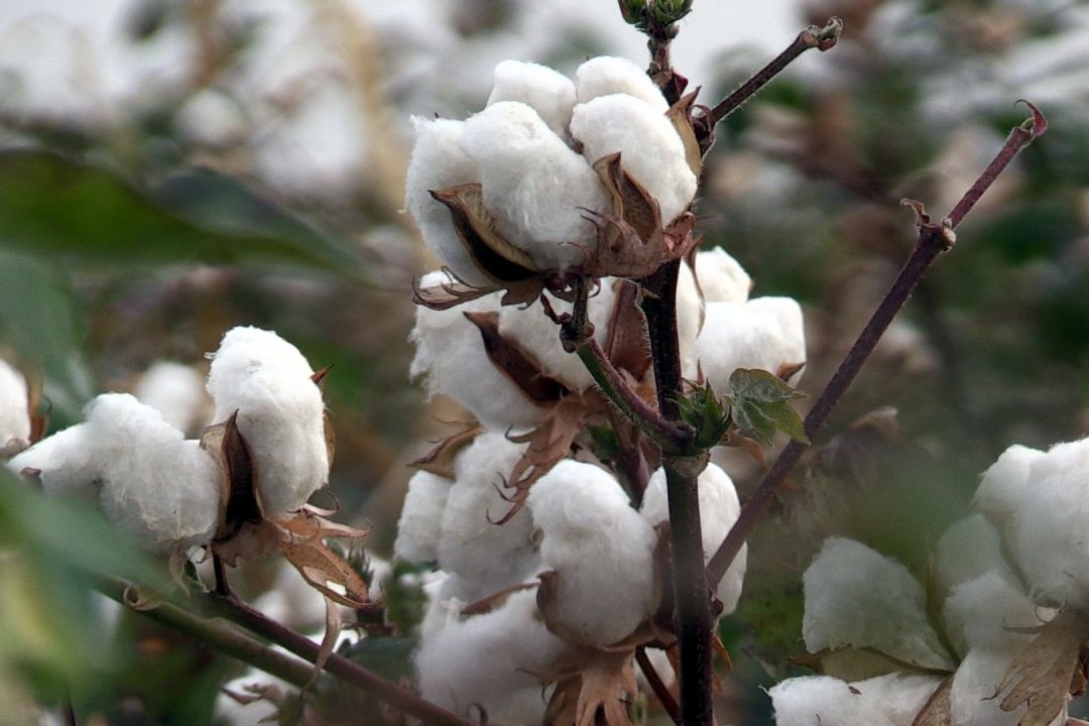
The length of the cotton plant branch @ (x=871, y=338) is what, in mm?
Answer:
136
